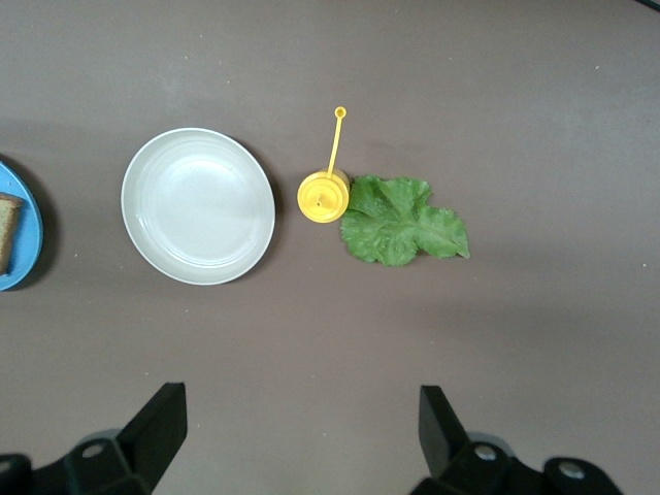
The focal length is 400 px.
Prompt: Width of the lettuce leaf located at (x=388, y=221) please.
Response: 10.4 centimeters

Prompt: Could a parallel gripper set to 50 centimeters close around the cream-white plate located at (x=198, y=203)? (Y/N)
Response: Y

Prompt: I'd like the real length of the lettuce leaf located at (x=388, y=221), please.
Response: 14.9 centimeters

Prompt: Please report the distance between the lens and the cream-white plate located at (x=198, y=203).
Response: 51.7 centimeters

